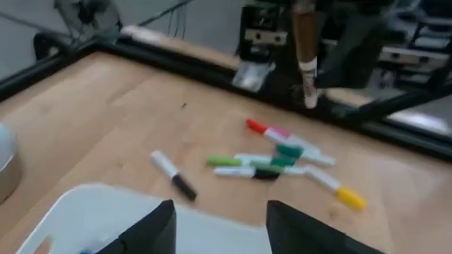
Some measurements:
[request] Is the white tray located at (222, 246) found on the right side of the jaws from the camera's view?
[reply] Yes
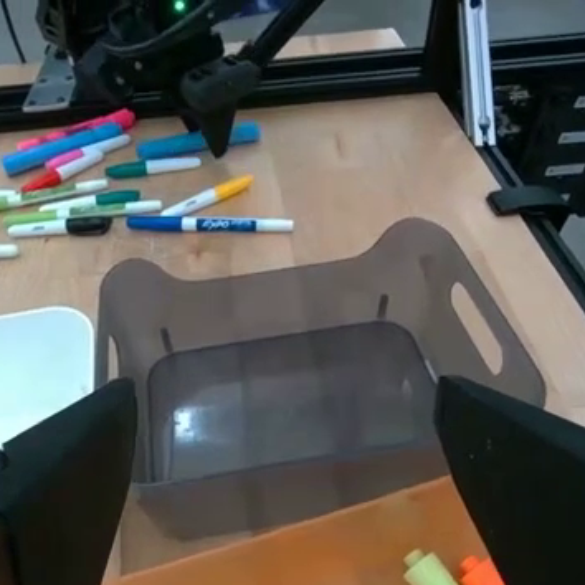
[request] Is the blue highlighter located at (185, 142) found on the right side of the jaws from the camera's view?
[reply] No
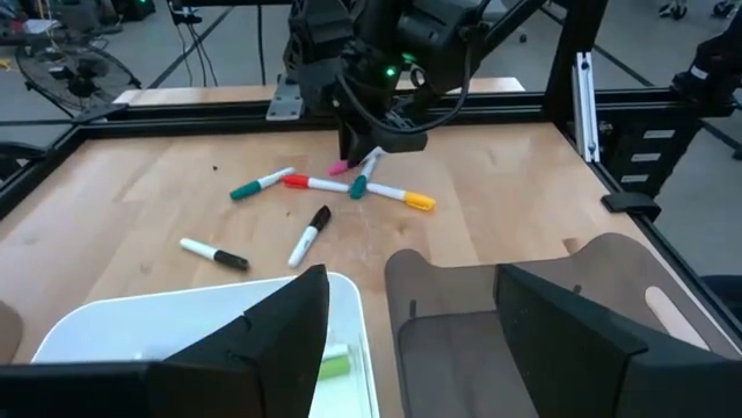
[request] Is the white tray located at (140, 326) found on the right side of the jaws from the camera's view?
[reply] No
